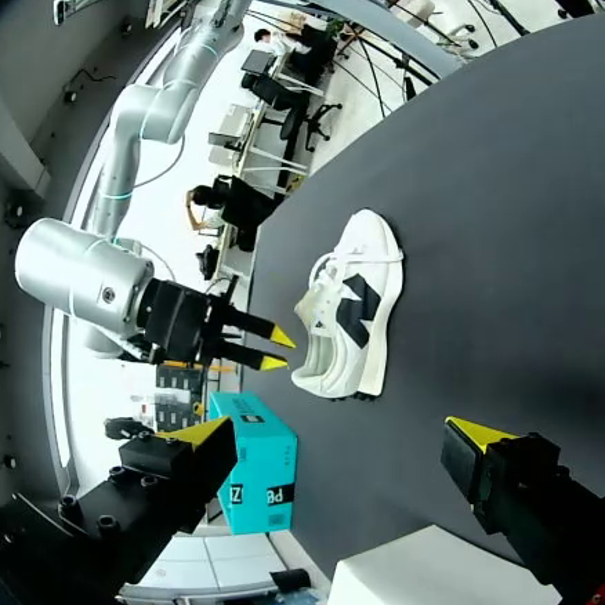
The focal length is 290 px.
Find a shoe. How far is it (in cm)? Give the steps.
Position in the image: (357, 283)
Edges: (329, 397), (366, 210)
Size in pixels = √((366 - 329)² + (397 - 210)²) = 191 px
Real size ≈ 27.9 cm
Distance from the camera = focal length × real size / size in pixels = 290 × 27.9 / 191 = 42.4 cm
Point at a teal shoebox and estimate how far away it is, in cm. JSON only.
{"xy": [257, 488], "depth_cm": 56.4}
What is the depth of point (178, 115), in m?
0.43
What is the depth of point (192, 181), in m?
3.00
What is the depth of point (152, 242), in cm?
279.1
